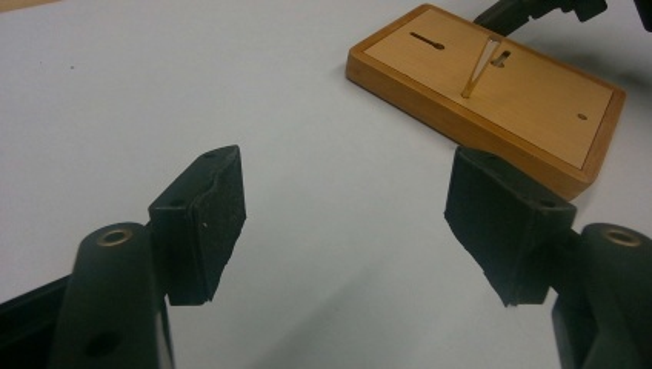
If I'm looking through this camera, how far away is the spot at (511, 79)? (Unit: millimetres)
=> 255 mm
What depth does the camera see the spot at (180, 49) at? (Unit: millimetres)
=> 268 mm
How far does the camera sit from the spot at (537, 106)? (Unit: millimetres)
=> 238 mm
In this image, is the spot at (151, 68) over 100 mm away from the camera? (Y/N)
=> Y
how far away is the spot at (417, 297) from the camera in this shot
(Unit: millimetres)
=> 162 mm
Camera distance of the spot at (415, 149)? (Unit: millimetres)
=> 223 mm
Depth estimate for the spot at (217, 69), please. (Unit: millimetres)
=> 257 mm
